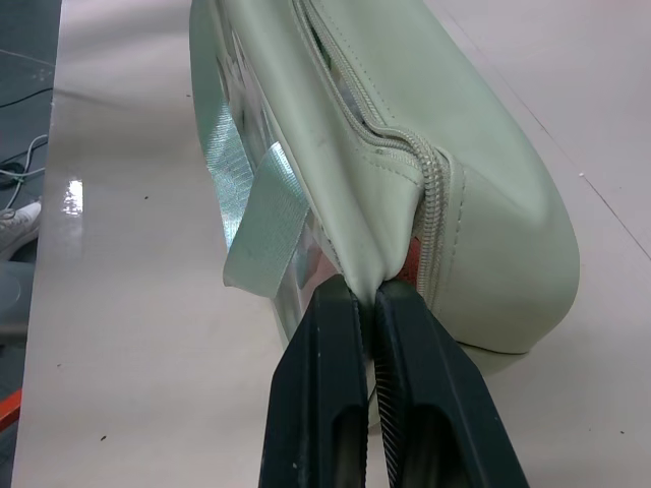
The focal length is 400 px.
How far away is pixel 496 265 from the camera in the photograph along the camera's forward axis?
4.33 inches

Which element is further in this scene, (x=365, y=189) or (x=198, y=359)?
(x=198, y=359)

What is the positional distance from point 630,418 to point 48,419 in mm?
299

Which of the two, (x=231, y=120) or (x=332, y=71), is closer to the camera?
(x=332, y=71)

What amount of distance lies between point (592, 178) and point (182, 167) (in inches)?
11.70

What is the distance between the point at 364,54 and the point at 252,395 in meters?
0.173

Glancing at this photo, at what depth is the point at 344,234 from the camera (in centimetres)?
8.7

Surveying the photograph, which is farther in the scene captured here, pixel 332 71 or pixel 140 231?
pixel 140 231

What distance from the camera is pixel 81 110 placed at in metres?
0.326

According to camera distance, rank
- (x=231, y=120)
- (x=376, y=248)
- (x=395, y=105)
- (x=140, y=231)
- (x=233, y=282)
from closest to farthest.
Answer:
(x=376, y=248), (x=395, y=105), (x=233, y=282), (x=231, y=120), (x=140, y=231)

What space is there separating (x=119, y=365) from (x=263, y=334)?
8.1 cm

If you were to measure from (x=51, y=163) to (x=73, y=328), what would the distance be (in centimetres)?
14.0

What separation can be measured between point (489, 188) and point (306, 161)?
47mm

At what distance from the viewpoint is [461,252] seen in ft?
0.337

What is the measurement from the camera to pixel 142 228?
265mm

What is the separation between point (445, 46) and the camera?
0.157m

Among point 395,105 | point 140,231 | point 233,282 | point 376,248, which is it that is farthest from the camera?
point 140,231

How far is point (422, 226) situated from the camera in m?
0.095

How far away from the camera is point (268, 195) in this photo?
12.2cm

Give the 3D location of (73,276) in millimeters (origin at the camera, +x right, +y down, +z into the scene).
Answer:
(-155, 21, 248)

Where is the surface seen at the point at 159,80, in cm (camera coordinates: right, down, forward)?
(-13.9, -13.9, 34.3)

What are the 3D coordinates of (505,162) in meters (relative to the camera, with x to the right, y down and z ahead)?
(0.053, -0.023, 0.114)

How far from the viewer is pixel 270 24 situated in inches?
4.18
